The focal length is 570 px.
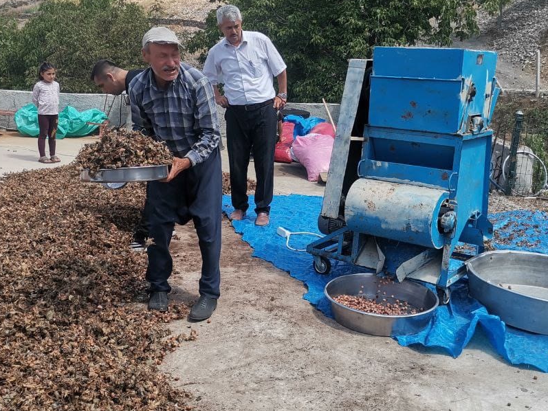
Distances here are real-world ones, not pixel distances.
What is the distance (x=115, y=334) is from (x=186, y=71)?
159cm

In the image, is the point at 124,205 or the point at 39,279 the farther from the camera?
the point at 124,205

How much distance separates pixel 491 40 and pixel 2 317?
2915 cm

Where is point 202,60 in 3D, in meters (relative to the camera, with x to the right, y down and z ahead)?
(-1.88, -3.83, 14.74)

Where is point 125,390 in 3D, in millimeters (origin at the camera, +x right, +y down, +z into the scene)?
(-717, 891, 2847)

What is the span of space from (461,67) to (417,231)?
43.0 inches

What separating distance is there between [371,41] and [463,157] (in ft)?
27.9

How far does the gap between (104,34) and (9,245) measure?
11623 mm

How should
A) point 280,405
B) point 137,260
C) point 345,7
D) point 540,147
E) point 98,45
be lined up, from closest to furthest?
1. point 280,405
2. point 137,260
3. point 540,147
4. point 345,7
5. point 98,45

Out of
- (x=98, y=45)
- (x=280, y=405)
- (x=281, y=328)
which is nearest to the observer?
(x=280, y=405)

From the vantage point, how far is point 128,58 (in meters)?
14.6

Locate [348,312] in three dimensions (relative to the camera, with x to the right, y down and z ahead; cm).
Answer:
(46, 66, 359)

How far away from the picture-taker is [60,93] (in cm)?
1157

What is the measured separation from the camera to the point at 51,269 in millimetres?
4030

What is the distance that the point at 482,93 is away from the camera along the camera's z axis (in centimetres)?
406

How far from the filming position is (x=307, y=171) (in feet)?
25.4

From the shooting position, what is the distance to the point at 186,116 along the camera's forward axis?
137 inches

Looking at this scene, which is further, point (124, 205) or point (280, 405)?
point (124, 205)

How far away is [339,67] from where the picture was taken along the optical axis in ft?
39.2

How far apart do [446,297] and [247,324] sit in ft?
4.43

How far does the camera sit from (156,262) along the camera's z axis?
373cm

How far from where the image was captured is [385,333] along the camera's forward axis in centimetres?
353

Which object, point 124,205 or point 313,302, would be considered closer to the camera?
point 313,302
